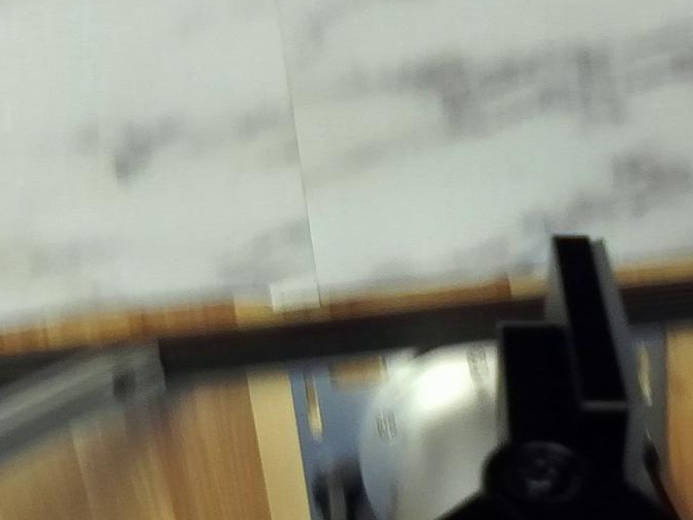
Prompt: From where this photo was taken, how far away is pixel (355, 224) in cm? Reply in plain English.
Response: Measured from the camera, pixel (355, 224) is 51.2 cm away.

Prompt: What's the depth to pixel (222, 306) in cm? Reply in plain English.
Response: In this image, the depth of pixel (222, 306) is roughly 53.0 cm.

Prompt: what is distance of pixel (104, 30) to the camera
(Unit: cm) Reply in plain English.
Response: As far as I can tell, pixel (104, 30) is 48.2 cm from the camera.

